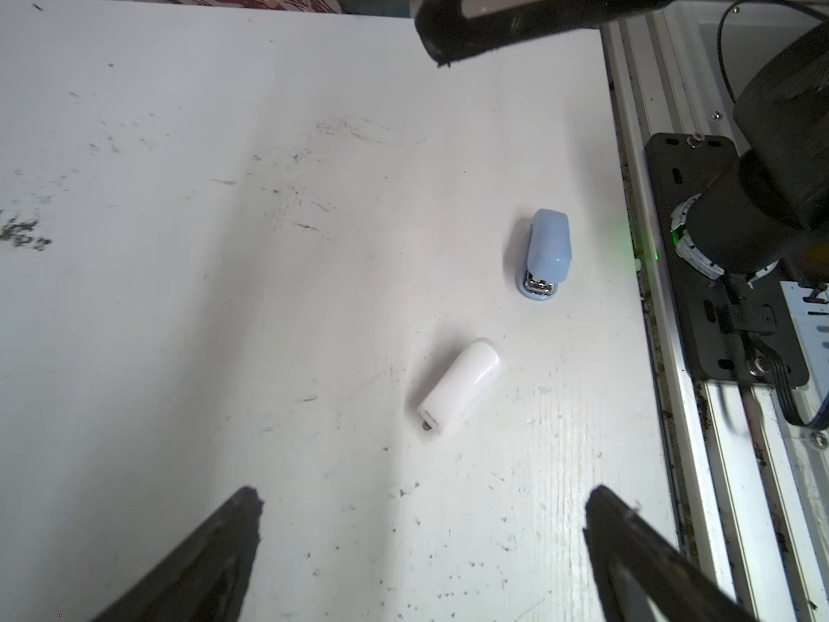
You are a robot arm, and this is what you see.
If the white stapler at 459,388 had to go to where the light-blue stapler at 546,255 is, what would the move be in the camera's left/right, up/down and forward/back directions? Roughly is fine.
Right by 6 centimetres, then up by 7 centimetres, then forward by 3 centimetres.

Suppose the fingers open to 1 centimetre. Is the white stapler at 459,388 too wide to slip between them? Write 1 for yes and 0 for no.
1

